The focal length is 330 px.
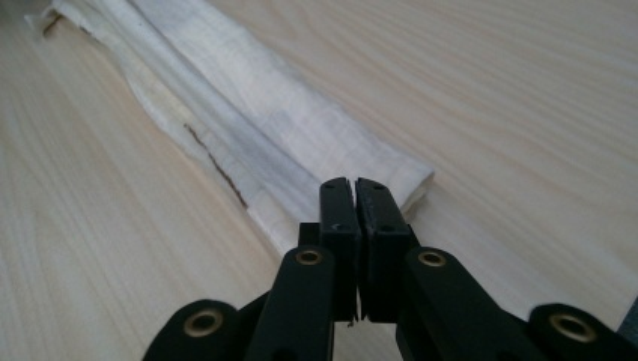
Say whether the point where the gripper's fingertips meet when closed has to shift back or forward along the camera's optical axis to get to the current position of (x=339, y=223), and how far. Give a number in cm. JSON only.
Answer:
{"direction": "back", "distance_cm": 3.4}

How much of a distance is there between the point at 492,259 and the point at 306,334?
111 millimetres

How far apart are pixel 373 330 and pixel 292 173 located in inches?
3.08

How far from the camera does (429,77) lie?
7.51 inches

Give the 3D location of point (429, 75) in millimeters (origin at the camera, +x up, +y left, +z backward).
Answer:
(61, -65, -191)

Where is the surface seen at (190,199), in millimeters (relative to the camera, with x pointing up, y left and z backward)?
(-9, 61, -154)

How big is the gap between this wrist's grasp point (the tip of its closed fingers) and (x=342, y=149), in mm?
57

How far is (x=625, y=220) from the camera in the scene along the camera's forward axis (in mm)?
140

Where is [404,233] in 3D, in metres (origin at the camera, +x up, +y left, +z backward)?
(-0.012, -0.019, -0.073)

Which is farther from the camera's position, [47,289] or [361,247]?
[47,289]

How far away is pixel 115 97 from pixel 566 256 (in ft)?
0.80

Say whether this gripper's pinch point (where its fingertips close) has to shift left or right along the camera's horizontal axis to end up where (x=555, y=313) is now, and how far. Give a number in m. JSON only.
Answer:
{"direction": "right", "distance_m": 0.032}

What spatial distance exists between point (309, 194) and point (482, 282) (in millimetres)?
79

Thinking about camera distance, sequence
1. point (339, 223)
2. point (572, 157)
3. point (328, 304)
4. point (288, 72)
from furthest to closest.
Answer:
point (288, 72)
point (572, 157)
point (339, 223)
point (328, 304)

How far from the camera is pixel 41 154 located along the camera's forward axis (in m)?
0.17

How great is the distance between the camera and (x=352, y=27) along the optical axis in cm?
21.8

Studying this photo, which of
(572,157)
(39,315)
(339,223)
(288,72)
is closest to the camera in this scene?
(339,223)

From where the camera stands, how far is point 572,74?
7.37 inches

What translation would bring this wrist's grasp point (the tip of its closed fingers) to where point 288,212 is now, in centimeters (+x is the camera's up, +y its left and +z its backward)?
(-0.7, 2.2, -2.5)

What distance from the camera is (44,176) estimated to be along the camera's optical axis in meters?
0.17

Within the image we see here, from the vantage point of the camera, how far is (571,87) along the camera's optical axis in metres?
0.18

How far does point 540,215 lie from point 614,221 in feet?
0.10

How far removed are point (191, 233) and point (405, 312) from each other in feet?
0.35

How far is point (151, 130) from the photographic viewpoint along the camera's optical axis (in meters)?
0.18

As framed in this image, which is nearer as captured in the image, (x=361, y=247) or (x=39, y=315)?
(x=361, y=247)

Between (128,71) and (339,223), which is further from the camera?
(128,71)

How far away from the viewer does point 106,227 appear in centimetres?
14.9
